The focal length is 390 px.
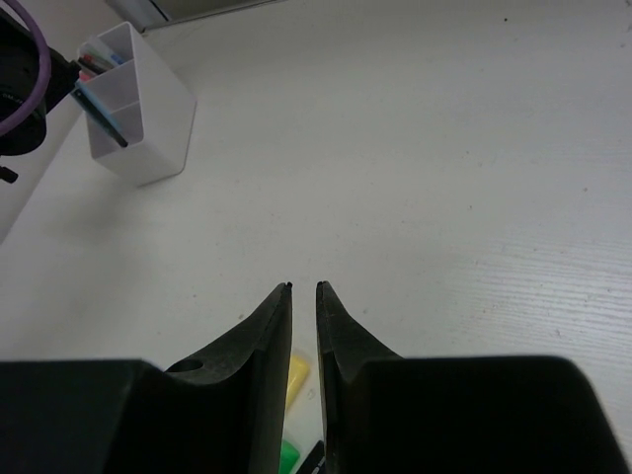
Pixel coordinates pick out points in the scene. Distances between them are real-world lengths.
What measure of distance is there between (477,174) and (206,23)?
22.69 inches

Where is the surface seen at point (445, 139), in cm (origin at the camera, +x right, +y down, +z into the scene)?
(12.6, -9.9, 38.3)

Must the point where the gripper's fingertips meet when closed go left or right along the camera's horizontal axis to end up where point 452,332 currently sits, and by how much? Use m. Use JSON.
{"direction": "right", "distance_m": 0.111}

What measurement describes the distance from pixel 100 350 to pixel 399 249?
364 millimetres

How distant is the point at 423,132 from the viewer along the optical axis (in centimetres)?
39.7

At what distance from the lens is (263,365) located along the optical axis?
79 mm

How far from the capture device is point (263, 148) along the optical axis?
1.589 ft

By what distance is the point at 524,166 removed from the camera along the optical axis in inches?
13.34

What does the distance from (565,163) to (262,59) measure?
0.426m

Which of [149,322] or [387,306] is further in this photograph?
[149,322]

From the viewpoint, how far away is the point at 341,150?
0.431 m

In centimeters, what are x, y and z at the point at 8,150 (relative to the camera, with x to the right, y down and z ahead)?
(-24.8, -7.2, 30.9)

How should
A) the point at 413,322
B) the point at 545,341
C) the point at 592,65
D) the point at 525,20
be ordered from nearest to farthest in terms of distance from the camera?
1. the point at 545,341
2. the point at 413,322
3. the point at 592,65
4. the point at 525,20

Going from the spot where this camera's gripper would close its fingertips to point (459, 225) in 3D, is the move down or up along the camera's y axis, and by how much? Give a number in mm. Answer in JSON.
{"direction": "up", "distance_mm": 32}

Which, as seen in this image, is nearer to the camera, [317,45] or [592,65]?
[592,65]

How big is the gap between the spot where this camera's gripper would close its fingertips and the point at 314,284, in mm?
227

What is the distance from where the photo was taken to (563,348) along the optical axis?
0.272 metres

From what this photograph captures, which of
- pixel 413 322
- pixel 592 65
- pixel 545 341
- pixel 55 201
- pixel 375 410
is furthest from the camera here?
pixel 55 201

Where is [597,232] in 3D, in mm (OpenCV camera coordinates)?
(213, -6, 294)

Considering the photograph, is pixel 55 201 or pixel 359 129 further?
pixel 55 201

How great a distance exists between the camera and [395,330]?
32.5cm

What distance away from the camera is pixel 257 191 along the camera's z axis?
18.02 inches

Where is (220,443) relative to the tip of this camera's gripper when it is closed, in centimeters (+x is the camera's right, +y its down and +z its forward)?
(-0.9, 1.1, -9.3)

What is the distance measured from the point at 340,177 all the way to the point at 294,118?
12.0 cm

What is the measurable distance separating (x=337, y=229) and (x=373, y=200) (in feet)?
0.150

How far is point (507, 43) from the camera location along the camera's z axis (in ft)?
1.318

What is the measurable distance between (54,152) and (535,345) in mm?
815
